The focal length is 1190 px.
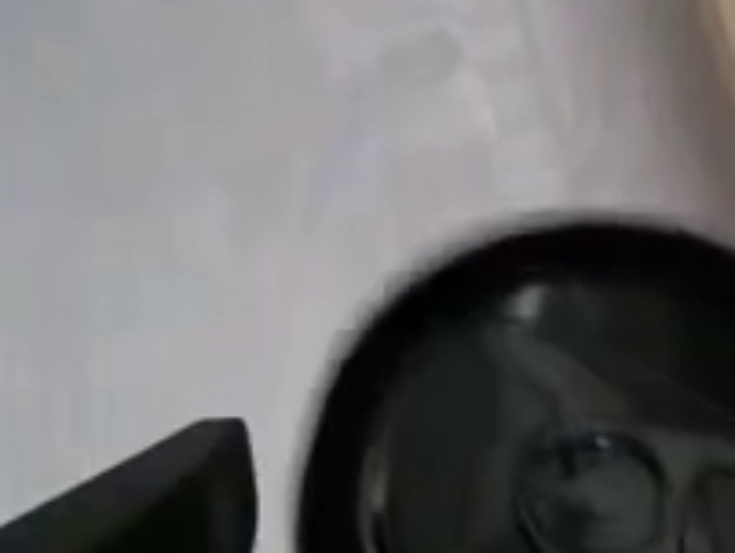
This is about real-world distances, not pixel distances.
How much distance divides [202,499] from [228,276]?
15.7cm

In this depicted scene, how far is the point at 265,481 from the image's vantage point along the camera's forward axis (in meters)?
0.23

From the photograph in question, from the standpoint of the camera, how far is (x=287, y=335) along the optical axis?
243mm

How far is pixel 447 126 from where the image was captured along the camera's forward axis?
254mm

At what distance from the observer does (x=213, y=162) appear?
0.26 meters

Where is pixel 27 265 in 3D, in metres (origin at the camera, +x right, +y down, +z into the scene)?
(-0.068, -0.002, 0.254)

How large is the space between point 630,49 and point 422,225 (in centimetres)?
6.2

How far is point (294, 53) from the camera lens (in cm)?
26.5

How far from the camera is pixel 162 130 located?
0.860ft

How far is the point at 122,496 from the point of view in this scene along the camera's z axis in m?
0.09

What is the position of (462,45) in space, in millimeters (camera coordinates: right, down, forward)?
(22, -51, 261)

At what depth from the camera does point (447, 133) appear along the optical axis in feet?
0.83

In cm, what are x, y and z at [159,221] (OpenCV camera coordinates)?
(-4.2, -1.1, 25.5)

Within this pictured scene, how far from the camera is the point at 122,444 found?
239 mm
